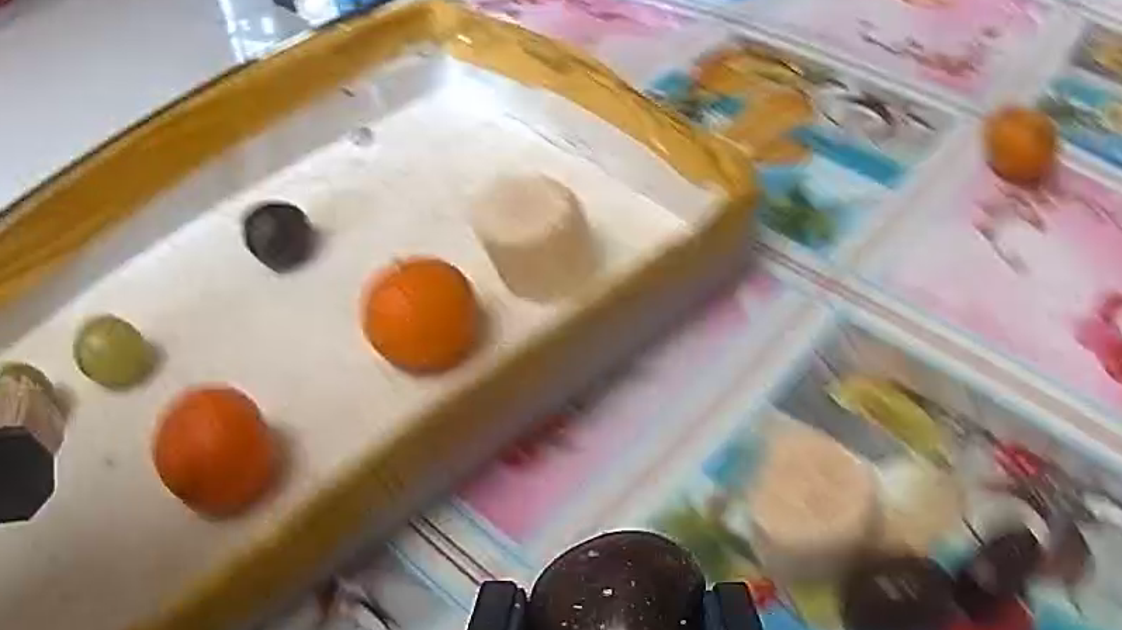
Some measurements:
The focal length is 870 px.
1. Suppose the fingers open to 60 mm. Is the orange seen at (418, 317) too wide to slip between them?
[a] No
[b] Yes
[a]
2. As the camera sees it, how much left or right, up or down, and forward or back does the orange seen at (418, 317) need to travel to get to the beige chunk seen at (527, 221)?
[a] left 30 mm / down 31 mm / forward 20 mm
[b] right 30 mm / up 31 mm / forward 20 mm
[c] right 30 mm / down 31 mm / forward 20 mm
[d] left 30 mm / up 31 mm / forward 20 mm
[b]
